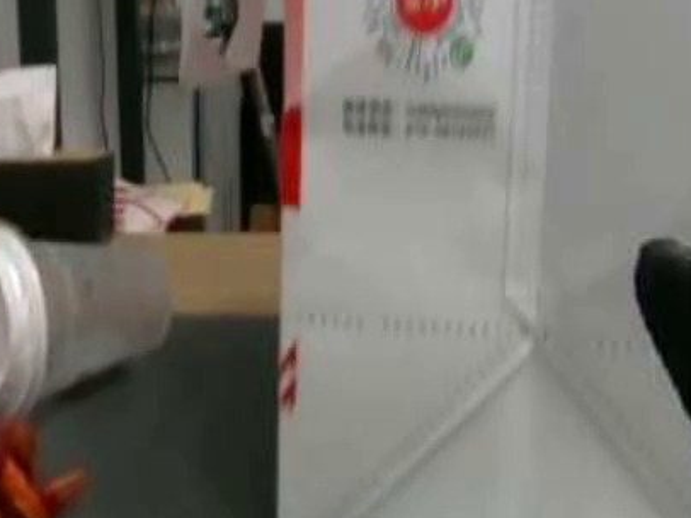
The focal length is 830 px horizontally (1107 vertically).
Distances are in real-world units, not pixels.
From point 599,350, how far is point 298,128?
11.7 cm

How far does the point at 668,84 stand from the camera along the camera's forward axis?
281mm

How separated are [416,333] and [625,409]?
7.1 centimetres

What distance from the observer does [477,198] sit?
0.976ft

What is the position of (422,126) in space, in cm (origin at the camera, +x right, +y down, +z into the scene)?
(2.6, -3.5, 29.7)

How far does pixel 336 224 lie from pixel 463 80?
58 millimetres

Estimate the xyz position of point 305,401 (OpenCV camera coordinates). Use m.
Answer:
(-0.016, 0.040, 0.312)

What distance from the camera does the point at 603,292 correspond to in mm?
292

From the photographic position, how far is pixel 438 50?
0.294m

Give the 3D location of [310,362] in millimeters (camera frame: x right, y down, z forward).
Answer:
(-14, 29, 310)

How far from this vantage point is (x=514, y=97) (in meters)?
0.292

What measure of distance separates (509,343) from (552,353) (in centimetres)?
1.4

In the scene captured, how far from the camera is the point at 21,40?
102.3 cm

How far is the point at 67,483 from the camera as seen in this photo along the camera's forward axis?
0.376 metres

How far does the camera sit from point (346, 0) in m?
0.295

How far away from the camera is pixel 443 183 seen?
0.979 feet

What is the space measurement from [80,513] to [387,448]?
0.488 feet

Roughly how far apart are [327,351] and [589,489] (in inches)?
3.76
